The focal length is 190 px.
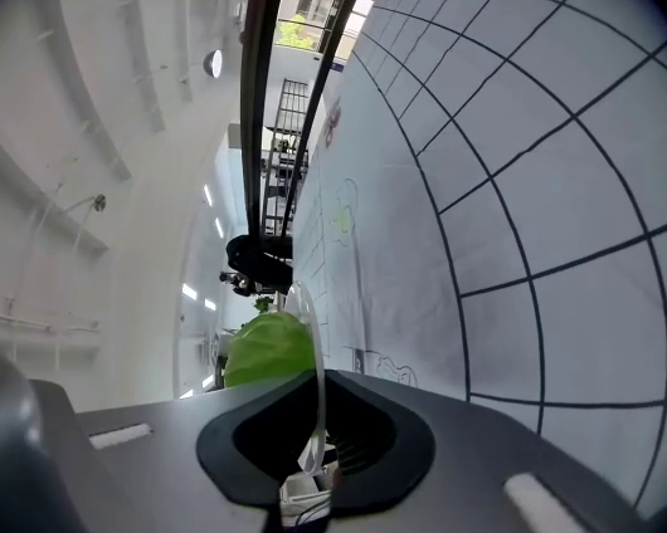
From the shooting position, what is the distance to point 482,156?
101 mm

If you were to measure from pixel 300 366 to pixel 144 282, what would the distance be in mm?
3401

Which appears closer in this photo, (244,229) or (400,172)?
(400,172)

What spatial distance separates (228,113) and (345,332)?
17.694ft

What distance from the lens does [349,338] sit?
278 millimetres

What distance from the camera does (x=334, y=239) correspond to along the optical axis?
37.7 cm

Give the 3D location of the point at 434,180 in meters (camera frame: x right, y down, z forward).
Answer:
(0.085, -0.072, 0.144)

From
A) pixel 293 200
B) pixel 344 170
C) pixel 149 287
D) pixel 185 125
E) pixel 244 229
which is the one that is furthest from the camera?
pixel 244 229

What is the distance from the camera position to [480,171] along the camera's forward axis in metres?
0.105

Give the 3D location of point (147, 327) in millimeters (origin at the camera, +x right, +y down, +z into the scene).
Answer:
(-2651, 854, 1952)

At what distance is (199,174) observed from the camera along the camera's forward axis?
2881mm

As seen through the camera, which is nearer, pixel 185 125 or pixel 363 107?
pixel 363 107

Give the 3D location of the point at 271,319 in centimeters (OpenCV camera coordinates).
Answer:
(-4.2, 3.6, 12.2)

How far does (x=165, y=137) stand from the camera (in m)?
2.548

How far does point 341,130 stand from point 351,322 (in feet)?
1.245

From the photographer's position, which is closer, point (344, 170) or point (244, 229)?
point (344, 170)

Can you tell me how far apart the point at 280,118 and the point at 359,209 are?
5.391 metres

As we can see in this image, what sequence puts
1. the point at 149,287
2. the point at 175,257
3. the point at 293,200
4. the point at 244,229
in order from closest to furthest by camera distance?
the point at 293,200 < the point at 149,287 < the point at 175,257 < the point at 244,229

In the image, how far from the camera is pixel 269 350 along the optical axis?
0.362 feet

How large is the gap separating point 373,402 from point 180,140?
4794mm

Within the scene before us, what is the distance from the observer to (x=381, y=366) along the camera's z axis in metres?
0.194

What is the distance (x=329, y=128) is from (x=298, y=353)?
0.530m

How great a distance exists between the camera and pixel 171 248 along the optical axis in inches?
95.33
